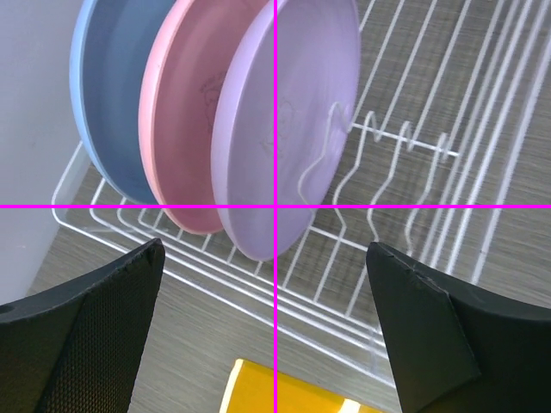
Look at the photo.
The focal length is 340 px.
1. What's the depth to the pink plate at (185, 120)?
22.8 cm from the camera.
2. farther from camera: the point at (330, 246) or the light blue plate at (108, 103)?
The point at (330, 246) is more distant.
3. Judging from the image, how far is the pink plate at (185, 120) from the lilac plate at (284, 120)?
About 7.0 cm apart.
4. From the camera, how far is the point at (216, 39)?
22.6 cm.
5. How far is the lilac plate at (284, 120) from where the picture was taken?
24.7 cm from the camera.
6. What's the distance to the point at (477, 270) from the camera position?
29.7 cm from the camera.
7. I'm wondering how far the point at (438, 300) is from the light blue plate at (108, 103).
About 22.7 cm, straight-line.
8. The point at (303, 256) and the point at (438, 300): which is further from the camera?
The point at (303, 256), by depth.
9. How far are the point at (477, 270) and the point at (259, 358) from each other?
The distance is about 21.4 cm.
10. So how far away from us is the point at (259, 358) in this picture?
32.0 cm.
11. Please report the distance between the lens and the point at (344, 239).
Around 32.5 cm.
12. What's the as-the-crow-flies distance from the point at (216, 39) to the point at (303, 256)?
I get 20.5 cm.
